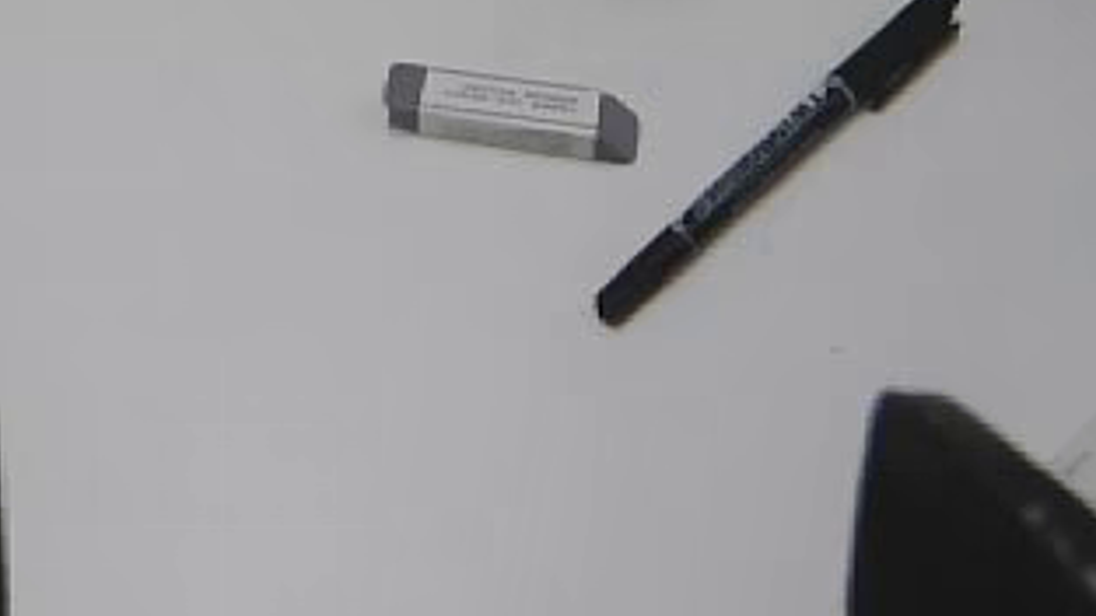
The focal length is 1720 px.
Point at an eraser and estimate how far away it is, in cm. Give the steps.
Location: (548, 117)
Edge pixels: (385, 93), (634, 131)
Size in the image = √((634 - 385)² + (131 - 93)²) = 252 px
Actual size ≈ 6.4 cm
Depth = focal length × actual size / size in the image = 1720 × 6.4 / 252 = 43.7 cm
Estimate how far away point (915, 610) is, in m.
0.106
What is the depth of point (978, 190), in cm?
42.9
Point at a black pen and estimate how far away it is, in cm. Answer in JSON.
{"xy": [877, 71], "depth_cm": 44.4}
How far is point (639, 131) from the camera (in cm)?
43.9
